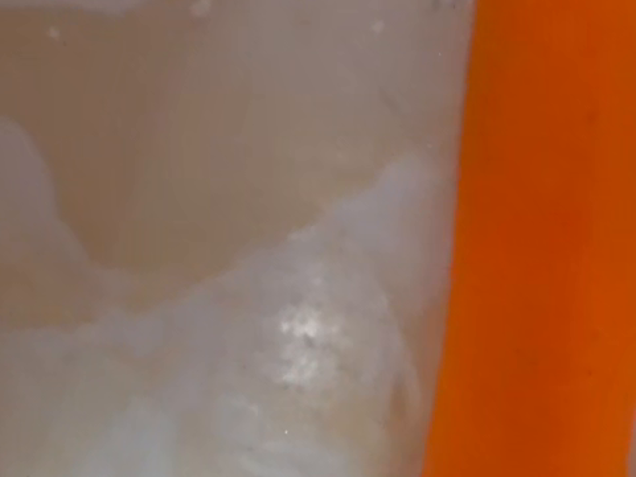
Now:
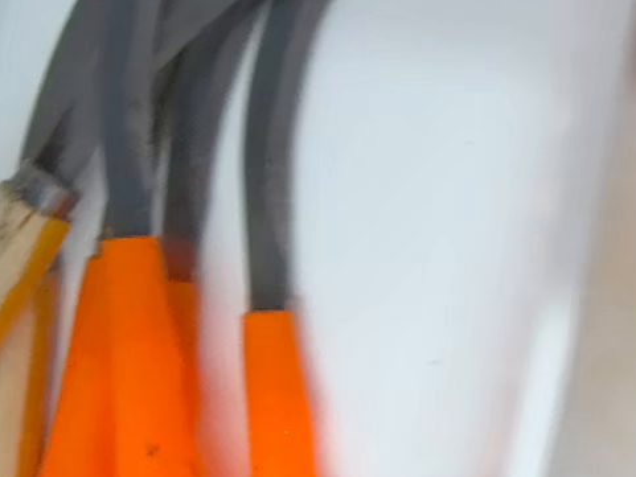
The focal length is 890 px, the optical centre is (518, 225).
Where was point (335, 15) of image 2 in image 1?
out of view
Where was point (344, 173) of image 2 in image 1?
out of view
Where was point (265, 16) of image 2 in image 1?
out of view
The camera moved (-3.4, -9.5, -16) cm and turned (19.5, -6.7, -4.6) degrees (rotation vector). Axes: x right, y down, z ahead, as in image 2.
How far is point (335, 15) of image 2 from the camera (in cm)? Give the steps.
Match in image 1: out of view, so can't triangulate
Depth by eye ≈ 25.9 cm
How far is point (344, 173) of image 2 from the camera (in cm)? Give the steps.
Match in image 1: out of view, so can't triangulate
Depth by eye ≈ 25.8 cm
